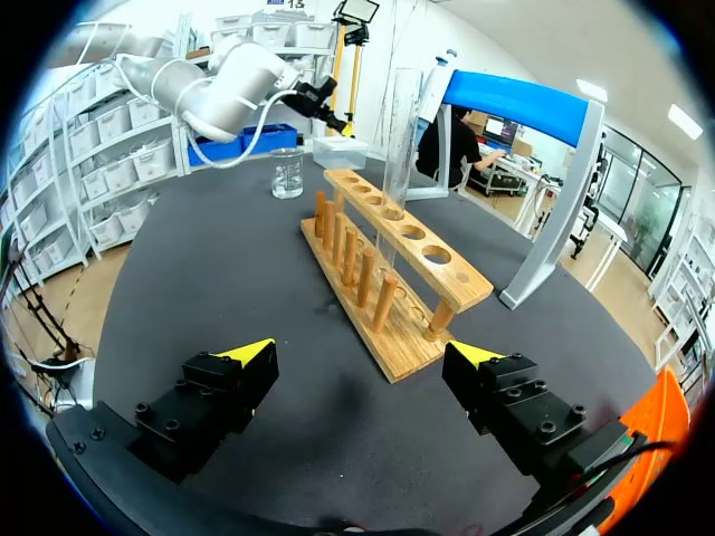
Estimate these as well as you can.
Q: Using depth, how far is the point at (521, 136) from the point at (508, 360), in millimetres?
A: approx. 5463 millimetres
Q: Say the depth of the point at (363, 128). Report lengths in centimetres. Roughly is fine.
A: approx. 230 centimetres
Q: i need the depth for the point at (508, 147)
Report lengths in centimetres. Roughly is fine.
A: approx. 161 centimetres
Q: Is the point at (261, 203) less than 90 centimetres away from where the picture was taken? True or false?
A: true
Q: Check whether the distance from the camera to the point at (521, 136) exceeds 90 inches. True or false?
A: true
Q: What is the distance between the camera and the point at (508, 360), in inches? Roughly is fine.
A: approx. 3 inches
